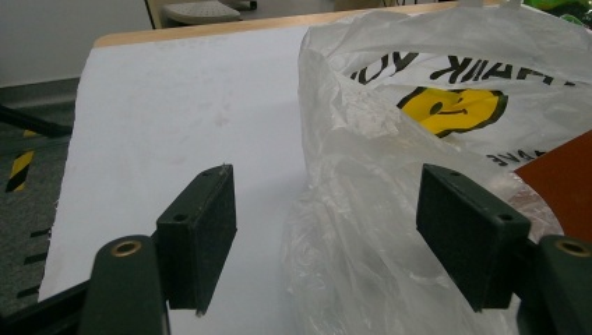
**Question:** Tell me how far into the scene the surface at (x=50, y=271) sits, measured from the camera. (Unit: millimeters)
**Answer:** roughly 172 mm

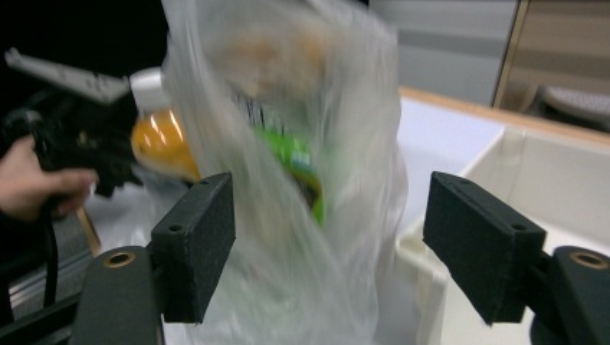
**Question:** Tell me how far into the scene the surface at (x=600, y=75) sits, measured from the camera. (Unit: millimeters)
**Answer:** roughly 1114 mm

